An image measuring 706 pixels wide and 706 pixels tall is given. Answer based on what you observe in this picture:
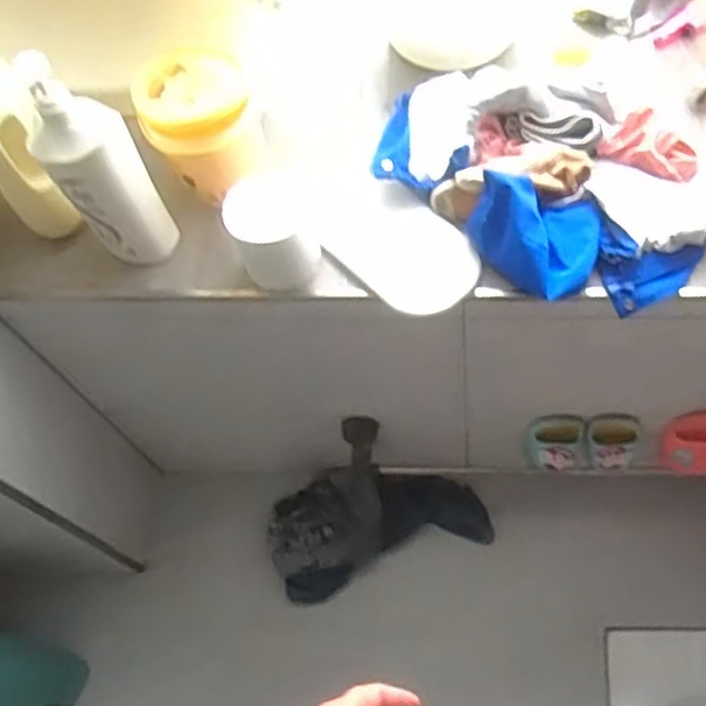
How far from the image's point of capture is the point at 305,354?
1.38m

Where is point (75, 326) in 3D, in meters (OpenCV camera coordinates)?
(-0.397, -0.036, 1.199)

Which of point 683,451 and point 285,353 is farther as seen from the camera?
point 285,353

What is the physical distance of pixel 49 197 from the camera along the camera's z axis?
3.173 ft

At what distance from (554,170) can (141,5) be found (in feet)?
2.19

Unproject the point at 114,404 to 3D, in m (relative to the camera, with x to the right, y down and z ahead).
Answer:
(-0.393, 0.090, 1.364)

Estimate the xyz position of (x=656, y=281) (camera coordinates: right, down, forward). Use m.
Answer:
(0.371, -0.088, 0.900)

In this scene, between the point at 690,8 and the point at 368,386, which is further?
the point at 368,386

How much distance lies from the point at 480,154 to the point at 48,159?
0.48 m

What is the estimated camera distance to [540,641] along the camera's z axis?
1432 millimetres

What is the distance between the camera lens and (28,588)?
1.51 m

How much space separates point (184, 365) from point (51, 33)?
519mm

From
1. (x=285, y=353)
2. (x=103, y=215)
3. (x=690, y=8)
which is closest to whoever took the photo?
(x=103, y=215)

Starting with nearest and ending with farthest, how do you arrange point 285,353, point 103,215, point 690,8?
point 103,215 < point 690,8 < point 285,353

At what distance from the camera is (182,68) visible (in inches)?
39.49

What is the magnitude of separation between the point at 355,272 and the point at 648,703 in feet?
3.14

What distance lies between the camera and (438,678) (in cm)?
147.5

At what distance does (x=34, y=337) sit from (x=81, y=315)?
0.07 metres

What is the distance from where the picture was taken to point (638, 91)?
1082mm

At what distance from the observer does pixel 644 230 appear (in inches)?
35.17

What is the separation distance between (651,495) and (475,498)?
33.1 cm

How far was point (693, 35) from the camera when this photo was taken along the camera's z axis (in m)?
1.10

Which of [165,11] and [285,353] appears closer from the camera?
[165,11]
